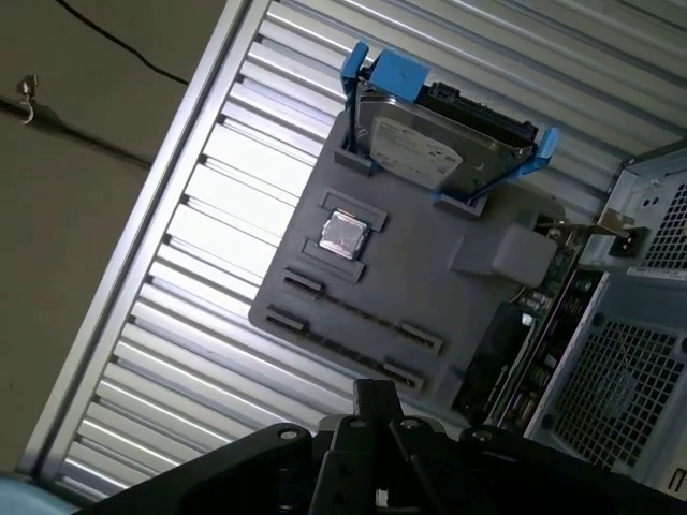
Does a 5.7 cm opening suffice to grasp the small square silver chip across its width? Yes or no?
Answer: yes
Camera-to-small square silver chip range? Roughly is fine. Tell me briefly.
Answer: Roughly 36 cm from the viewpoint.
